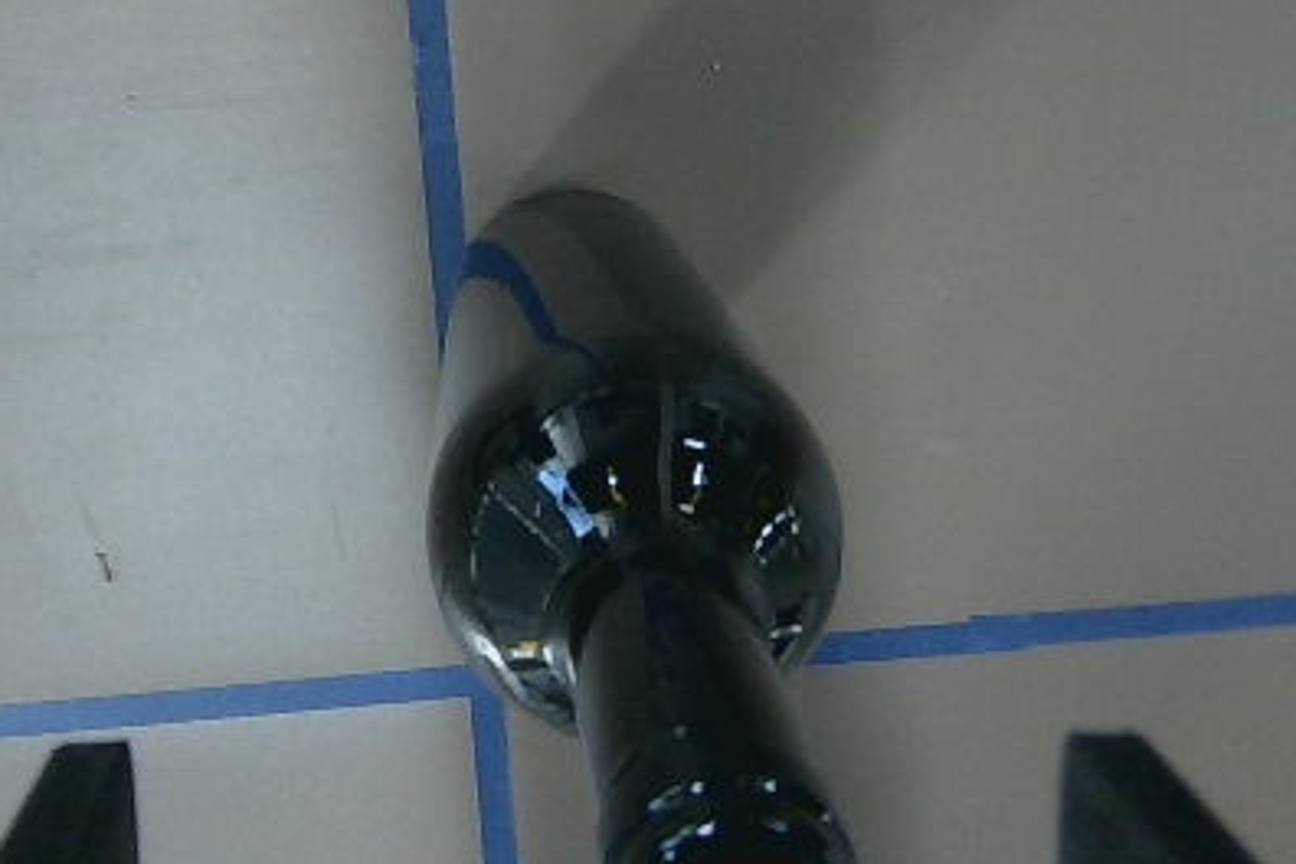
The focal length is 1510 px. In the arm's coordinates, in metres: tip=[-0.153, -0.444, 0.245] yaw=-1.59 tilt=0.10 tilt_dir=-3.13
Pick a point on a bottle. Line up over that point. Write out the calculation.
Bottle: pixel (633, 525)
Going straight down, the gripper lands at: (546, 479)
Offset right in the picture: about 0.013 m
Offset up in the picture: about -0.004 m
Picture right, in the arm's axes = (cos(yaw), sin(yaw)) = (cos(-1.59), sin(-1.59)) = (-0.019, -1.000)
Picture up, in the arm's axes = (-sin(yaw), cos(yaw)) = (1.000, -0.019)
Move = offset right * picture right + offset up * picture up = 0.013 * (-0.019, -1.000) + (-0.004) * (1.000, -0.019) = (-0.004, -0.013) m
New position = tip + move = (-0.153, -0.444) + (-0.004, -0.013) = (-0.157, -0.457) m
Length of the move = sqrt((-0.004)^2 + (-0.013)^2) = 0.014 m
Lined up to begin with (within 0.02 m)? 0.014 < 0.02, so yes
